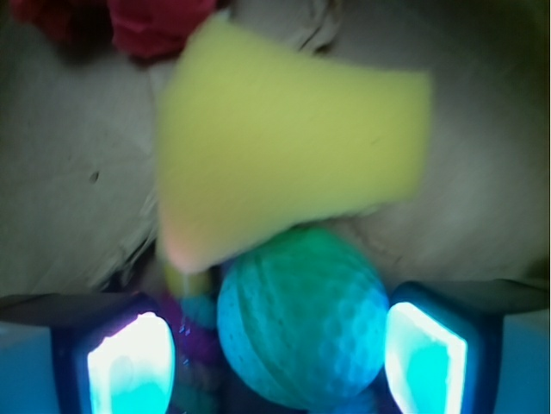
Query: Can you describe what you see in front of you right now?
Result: I'm looking down at a pale, wrinkled surface with a yellow, foam-like piece lying on it and a dimpled blue-green ball just below. Part of something red shows at the top left, and my two gripper fingers, with brightly glowing patches, come in at the bottom corners. The view is dim and a little blurry.
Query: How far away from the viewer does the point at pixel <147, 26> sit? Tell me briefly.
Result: Roughly 63 mm.
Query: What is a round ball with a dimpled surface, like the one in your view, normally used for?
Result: A ball like that is normally used for playing golf.
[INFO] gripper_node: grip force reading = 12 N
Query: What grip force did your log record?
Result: The log recorded a grip force of 12 N.
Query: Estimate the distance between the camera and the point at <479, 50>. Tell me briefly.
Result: That's 75 mm.
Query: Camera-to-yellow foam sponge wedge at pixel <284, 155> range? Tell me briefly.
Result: Somewhere near 51 mm.
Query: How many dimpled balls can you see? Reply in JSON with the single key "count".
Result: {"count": 1}
